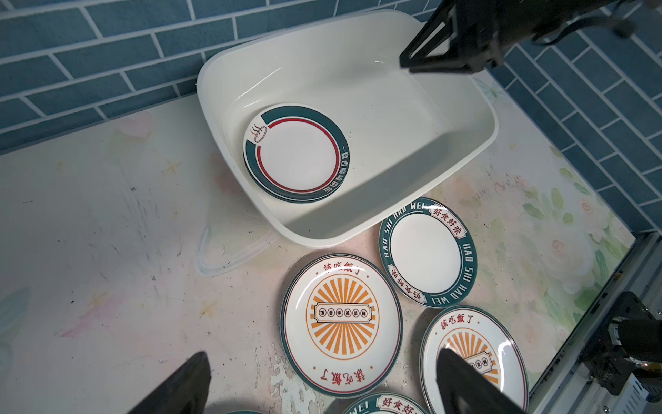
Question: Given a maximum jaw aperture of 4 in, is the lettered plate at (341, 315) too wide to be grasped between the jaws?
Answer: yes

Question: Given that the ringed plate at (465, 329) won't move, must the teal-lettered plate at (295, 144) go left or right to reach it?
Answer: right

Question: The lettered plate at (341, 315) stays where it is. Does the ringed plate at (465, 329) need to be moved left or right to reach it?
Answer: left

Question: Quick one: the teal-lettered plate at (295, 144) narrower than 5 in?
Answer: no

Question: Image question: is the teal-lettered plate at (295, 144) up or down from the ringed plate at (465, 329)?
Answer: up

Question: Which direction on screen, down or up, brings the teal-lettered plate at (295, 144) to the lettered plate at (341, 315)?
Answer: down

